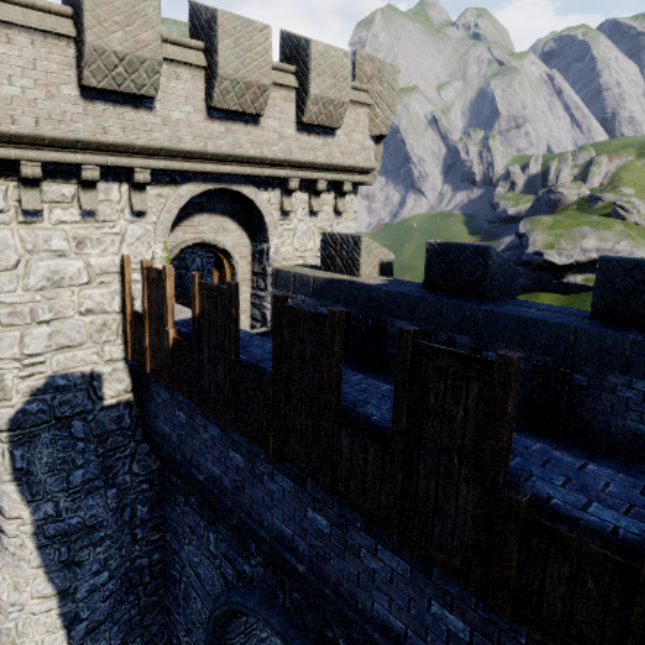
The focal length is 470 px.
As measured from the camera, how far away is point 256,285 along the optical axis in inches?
494

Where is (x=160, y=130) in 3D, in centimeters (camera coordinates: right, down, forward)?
(-325, -383, 886)

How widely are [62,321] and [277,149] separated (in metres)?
6.12

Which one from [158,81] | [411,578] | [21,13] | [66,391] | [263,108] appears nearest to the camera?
[411,578]

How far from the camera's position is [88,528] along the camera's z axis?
32.4 feet

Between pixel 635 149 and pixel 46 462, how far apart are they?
302ft

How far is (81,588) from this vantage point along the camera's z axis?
9866 millimetres

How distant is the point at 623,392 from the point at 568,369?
27.8 inches

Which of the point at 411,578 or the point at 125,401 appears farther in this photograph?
the point at 125,401

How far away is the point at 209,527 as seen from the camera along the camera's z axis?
9.64m

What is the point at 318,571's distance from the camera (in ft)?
21.0

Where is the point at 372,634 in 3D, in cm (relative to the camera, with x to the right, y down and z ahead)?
(54, 357, 571)

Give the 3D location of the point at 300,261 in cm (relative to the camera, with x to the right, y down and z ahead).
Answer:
(-65, -174, 1285)

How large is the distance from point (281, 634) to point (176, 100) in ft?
32.0

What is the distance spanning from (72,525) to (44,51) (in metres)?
9.01

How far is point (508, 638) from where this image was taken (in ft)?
14.8

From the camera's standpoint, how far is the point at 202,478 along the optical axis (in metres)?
8.37

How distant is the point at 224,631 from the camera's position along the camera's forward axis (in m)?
9.78

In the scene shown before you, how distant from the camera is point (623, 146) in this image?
79.1 metres

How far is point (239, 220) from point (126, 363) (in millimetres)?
4621

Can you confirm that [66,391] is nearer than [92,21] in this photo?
No

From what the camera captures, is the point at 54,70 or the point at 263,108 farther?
the point at 263,108

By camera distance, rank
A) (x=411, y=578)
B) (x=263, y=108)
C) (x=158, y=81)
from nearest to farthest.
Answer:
(x=411, y=578), (x=158, y=81), (x=263, y=108)
